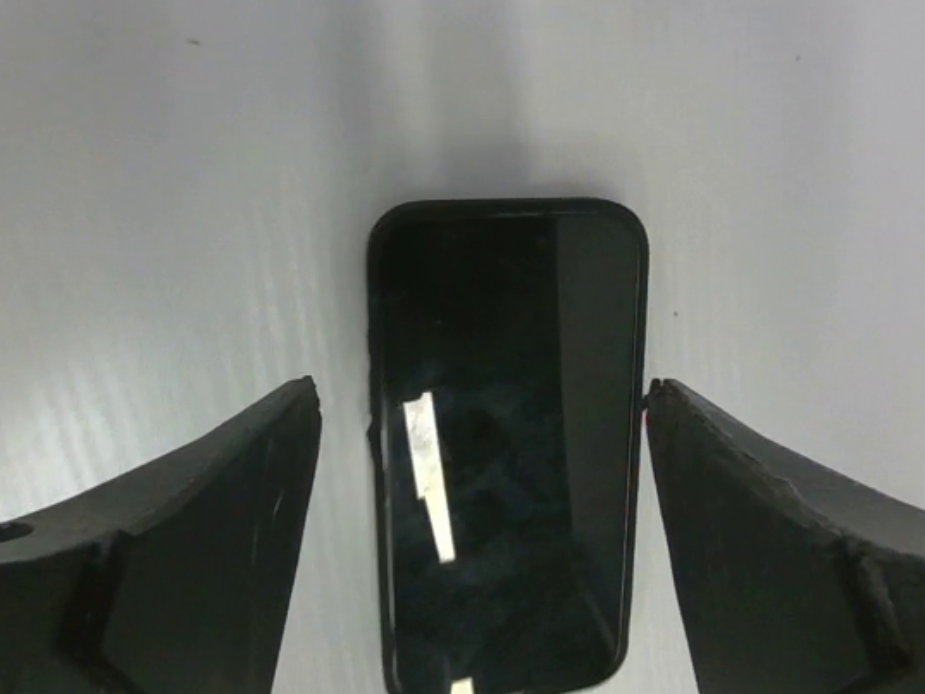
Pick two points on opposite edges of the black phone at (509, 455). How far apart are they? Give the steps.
True size ~ 7.9 cm
Edges: (371, 457), (638, 454)
Size in the image = sqrt((638 - 371)**2 + (457 - 454)**2) = 267 px
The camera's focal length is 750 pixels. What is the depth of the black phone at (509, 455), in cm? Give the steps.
Distance from the camera = focal length * true size / size in the image = 750 * 7.9 / 267 = 22.2 cm
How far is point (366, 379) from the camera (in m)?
0.206
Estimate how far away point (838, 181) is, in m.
0.228
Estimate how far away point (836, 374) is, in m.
0.244
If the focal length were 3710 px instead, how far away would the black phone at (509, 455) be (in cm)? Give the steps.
Distance from the camera = focal length * true size / size in the image = 3710 * 7.9 / 267 = 109.8 cm
